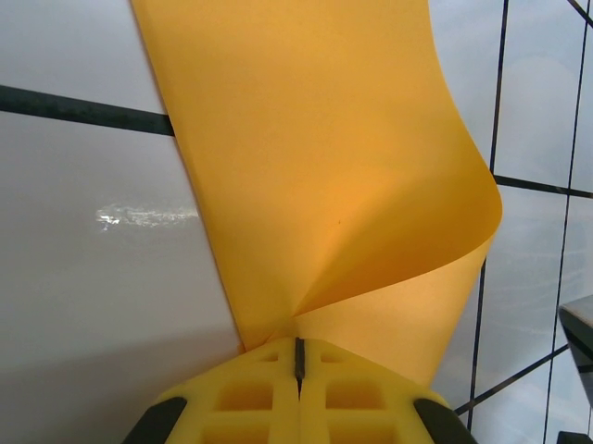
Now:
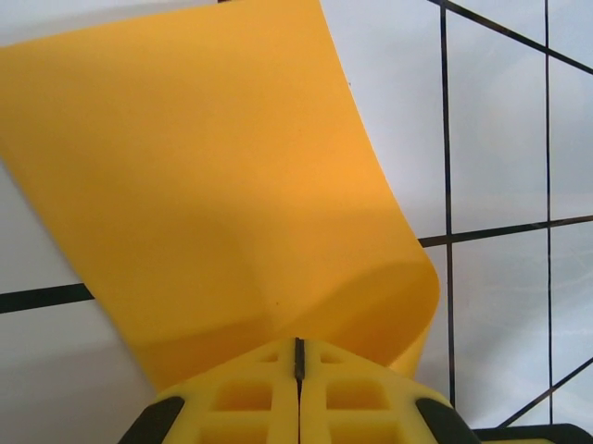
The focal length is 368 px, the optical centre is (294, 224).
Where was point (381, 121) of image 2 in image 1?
[447, 39]
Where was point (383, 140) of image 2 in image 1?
[446, 59]
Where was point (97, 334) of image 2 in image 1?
[176, 177]
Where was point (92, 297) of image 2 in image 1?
[172, 133]
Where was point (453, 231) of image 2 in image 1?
[494, 171]
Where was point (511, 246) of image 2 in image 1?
[537, 203]
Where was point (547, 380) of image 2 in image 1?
[550, 344]
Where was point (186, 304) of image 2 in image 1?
[262, 171]
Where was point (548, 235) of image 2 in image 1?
[566, 202]
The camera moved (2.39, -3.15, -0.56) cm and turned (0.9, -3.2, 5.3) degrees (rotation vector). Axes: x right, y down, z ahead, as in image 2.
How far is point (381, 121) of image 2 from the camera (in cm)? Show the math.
Same point in image 1: (447, 39)
Lens distortion: small
Corrected for the turn = (447, 39) rotated by (-0.9, 3.2, -5.3) degrees = (452, 27)
Disparity in y = 27 − 121 = -94 px
Pixels from centre = 27 − 224 = -197 px
Depth = (focal length × move down − pixels from centre × move ahead) / disparity = (368 × (-3.15) − (-197) × (-0.56)) / (-94) = (-1159.2 − 110.32) / (-94) = -1269.52 / (-94) = 13.5 cm
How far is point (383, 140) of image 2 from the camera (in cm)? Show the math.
Same point in image 1: (446, 59)
Lens distortion: small
Corrected for the turn = (446, 59) rotated by (-0.9, 3.2, -5.3) degrees = (453, 48)
Disparity in y = 48 − 140 = -92 px
Pixels from centre = 48 − 224 = -176 px
Depth = (focal length × move down − pixels from centre × move ahead) / disparity = (368 × (-3.15) − (-176) × (-0.56)) / (-92) = (-1159.2 − 98.56) / (-92) = -1257.76 / (-92) = 13.7 cm
